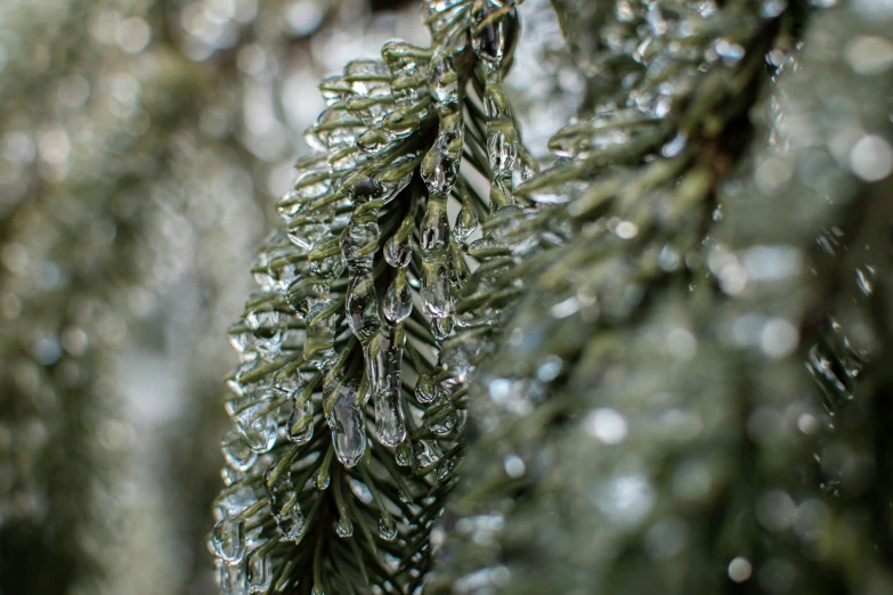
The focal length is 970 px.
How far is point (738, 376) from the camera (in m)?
0.11
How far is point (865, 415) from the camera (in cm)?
11.7
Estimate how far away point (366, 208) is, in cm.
15.5
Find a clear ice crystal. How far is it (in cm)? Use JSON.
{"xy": [387, 385], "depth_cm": 15.7}
